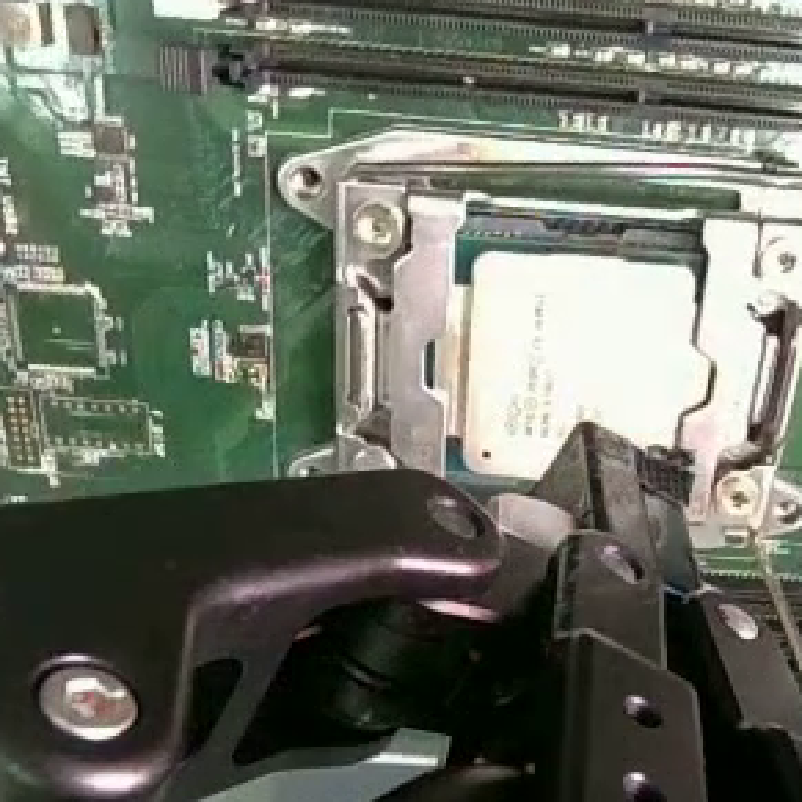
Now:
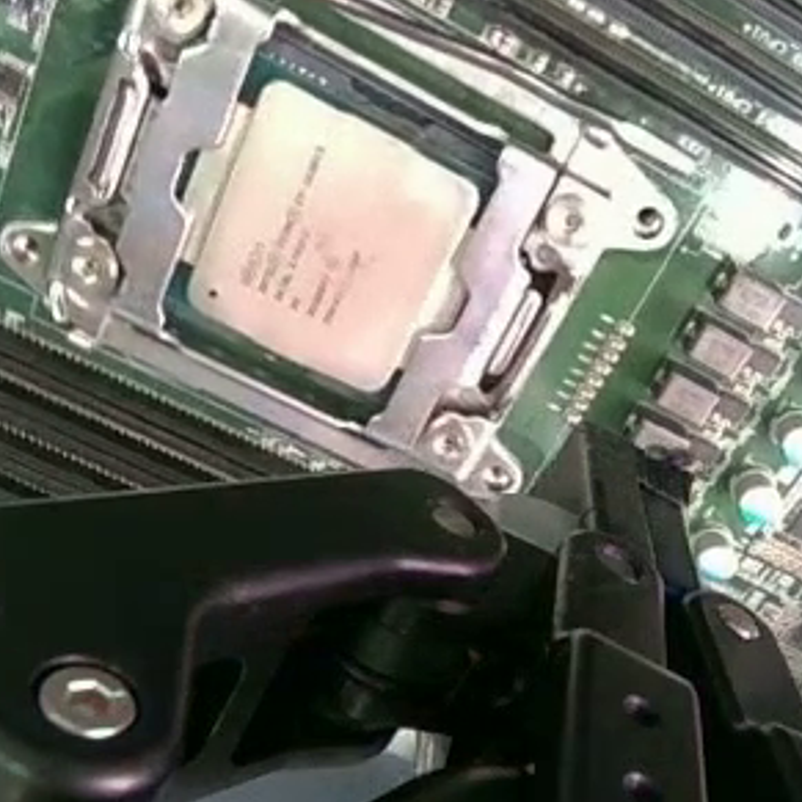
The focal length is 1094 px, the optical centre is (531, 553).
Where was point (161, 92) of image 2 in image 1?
[386, 304]
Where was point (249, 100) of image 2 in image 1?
[464, 279]
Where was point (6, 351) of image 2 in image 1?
hidden
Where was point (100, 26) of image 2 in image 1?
[313, 270]
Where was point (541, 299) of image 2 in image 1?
[778, 339]
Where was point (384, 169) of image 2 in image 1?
[601, 287]
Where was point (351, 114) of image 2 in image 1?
[554, 253]
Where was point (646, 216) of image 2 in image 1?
out of view
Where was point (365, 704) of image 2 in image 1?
on the gripper
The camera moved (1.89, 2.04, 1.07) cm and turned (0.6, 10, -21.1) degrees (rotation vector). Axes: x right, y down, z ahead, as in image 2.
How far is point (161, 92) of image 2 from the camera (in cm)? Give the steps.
In image 1: (386, 304)
Lens distortion: small
Without the rotation = (386, 304) rotated by (-0.6, -10, 21.1) degrees = (292, 236)
Disparity in y = 236 − 92 = 144 px
Pixels from centre = 236 − 553 = -317 px
Depth = (focal length × move down − pixels from centre × move ahead) / disparity = (1094 × 2.04 − (-317) × 1.07) / 144 = (2231.76 − (-339.19)) / 144 = 2570.95 / 144 = 17.9 cm
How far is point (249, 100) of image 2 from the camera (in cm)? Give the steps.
In image 1: (464, 279)
Lens distortion: small
Without the rotation = (464, 279) rotated by (-0.6, -10, 21.1) degrees = (377, 245)
Disparity in y = 245 − 100 = 145 px
Pixels from centre = 245 − 553 = -308 px
Depth = (focal length × move down − pixels from centre × move ahead) / disparity = (1094 × 2.04 − (-308) × 1.07) / 145 = (2231.76 − (-329.56)) / 145 = 2561.32 / 145 = 17.7 cm
